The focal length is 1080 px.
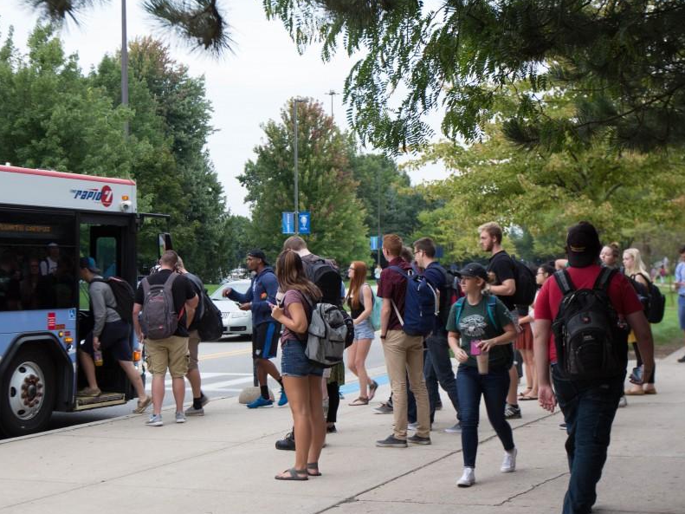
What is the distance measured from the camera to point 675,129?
8656mm

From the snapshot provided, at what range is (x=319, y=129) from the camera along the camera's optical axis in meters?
56.4

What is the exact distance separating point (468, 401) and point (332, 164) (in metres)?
49.4

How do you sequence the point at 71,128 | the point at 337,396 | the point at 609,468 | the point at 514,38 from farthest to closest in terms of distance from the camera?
1. the point at 71,128
2. the point at 337,396
3. the point at 609,468
4. the point at 514,38

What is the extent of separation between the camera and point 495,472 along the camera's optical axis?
821cm

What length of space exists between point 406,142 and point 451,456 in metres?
3.10

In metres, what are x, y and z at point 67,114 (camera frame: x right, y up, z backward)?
(-7.08, 3.65, -27.62)

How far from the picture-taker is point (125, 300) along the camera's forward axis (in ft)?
40.1

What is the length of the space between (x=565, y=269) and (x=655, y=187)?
14.9 metres

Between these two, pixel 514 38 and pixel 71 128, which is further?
pixel 71 128

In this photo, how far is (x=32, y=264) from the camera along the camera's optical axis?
36.2 ft

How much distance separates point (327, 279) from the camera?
9.60m

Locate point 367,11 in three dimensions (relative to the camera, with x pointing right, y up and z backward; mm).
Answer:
(150, 1468, -6479)

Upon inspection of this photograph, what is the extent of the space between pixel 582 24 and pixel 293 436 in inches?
176

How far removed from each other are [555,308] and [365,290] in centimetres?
577

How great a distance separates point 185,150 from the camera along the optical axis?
2345 inches

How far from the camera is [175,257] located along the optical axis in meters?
11.4

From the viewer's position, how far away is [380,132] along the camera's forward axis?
7101 millimetres

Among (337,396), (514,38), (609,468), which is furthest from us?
(337,396)

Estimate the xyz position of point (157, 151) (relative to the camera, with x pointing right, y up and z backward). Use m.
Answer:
(-8.87, 5.06, -51.49)

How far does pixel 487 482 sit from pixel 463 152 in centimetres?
1414

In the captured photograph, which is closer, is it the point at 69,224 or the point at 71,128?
the point at 69,224

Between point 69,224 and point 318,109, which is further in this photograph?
point 318,109
